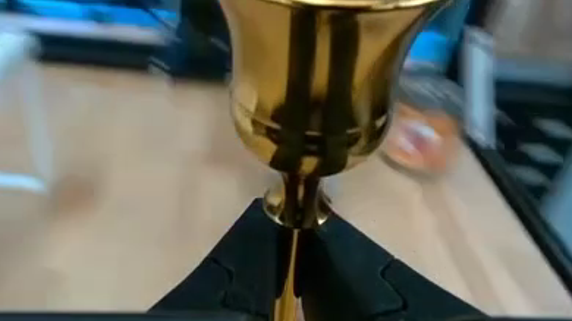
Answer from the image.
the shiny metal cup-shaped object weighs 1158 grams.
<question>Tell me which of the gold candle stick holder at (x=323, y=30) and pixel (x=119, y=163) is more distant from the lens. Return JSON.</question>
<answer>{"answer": "pixel (x=119, y=163)"}</answer>
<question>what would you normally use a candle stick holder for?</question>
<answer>holding a candle upright</answer>
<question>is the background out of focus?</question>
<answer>yes, it's blurry</answer>
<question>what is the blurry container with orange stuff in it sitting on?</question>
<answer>the light wooden surface</answer>
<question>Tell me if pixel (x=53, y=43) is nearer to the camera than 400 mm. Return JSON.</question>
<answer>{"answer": false}</answer>
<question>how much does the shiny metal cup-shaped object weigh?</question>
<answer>1158 grams</answer>
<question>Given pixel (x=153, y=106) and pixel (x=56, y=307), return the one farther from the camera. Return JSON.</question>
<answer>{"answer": "pixel (x=153, y=106)"}</answer>
